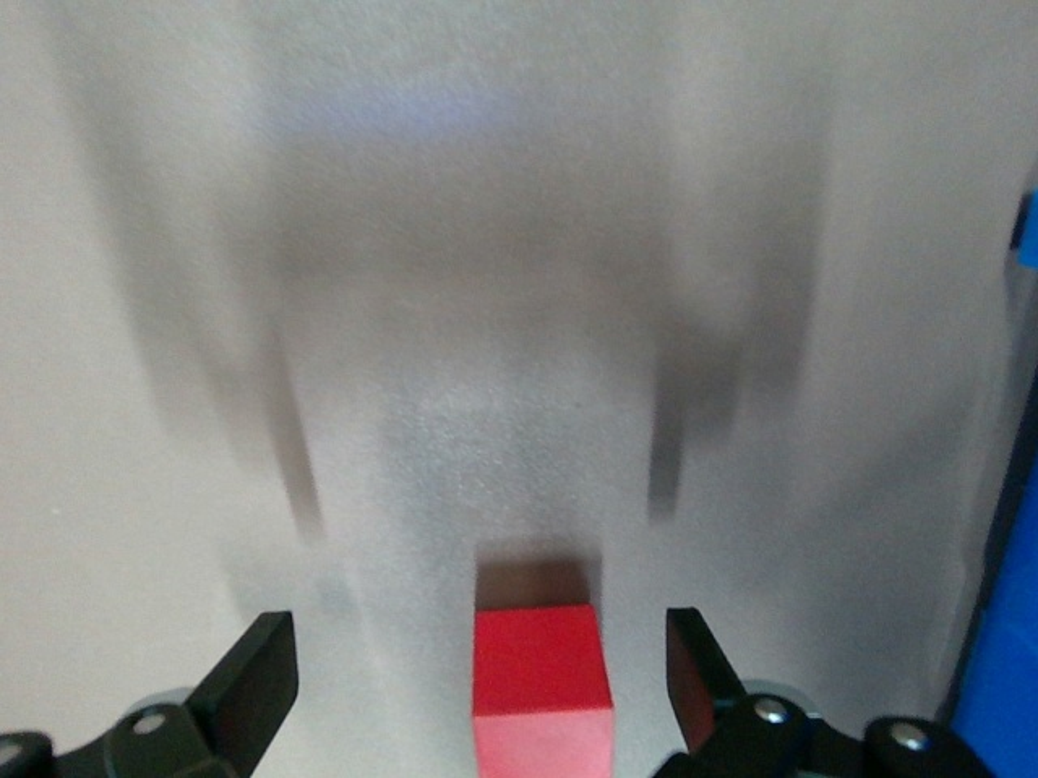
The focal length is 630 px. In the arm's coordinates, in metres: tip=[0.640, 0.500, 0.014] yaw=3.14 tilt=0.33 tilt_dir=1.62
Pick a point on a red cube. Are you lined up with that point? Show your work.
Red cube: at (542, 704)
Where the gripper would land: (483, 576)
Gap right in the image ≈ 0.015 m
Gap up in the image ≈ -0.008 m
Image right, in the arm's axes = (cos(yaw), sin(yaw)) = (cos(3.14), sin(3.14)) = (-1.000, 0.002)
Image up, in the arm's axes = (-sin(yaw), cos(yaw)) = (-0.002, -1.000)
Move = gap right · image right + gap up · image up = 0.015 · (-1.000, 0.002) + (-0.008) · (-0.002, -1.000) = (-0.015, 0.008) m
Goal = tip + move = (0.640, 0.500) + (-0.015, 0.008) = (0.625, 0.508) m
Distance to move = √((-0.015)² + 0.008²) = 0.017 m
Lined up (within 0.02 m)? 0.017 < 0.02, so yes
